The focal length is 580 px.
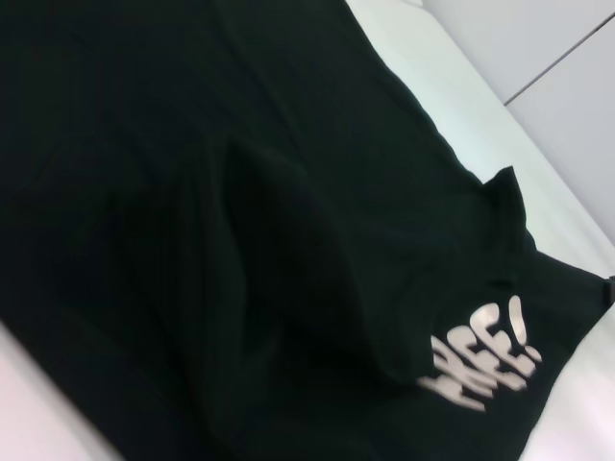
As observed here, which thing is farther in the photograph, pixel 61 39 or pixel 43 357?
pixel 61 39

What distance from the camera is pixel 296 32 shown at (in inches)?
20.33

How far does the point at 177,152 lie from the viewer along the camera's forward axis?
0.317m

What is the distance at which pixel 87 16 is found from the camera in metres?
0.335

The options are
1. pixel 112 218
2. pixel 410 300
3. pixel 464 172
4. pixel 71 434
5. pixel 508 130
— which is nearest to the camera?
pixel 71 434

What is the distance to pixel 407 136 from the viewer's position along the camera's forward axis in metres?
0.544

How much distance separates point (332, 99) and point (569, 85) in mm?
509

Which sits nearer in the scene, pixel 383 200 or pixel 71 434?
pixel 71 434

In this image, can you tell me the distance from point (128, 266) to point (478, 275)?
1.004ft

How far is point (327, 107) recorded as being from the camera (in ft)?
1.546

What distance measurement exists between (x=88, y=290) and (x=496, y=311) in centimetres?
33.1

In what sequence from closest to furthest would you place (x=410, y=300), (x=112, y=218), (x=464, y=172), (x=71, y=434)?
1. (x=71, y=434)
2. (x=112, y=218)
3. (x=410, y=300)
4. (x=464, y=172)

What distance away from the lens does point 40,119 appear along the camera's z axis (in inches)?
10.54

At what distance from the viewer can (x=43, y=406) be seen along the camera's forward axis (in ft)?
0.645

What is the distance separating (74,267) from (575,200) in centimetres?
77.9

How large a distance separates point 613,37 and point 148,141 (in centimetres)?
72.9

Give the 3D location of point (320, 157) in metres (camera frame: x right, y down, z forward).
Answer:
(0.014, -0.055, 0.420)

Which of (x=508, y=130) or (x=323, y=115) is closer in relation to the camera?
(x=323, y=115)

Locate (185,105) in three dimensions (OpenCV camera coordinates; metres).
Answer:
(-0.068, -0.077, 0.349)

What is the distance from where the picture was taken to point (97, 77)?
310 millimetres

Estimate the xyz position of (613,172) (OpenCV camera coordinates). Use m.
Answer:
(0.440, -0.087, 0.832)

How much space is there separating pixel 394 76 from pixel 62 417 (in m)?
0.488

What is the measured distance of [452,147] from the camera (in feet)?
2.001
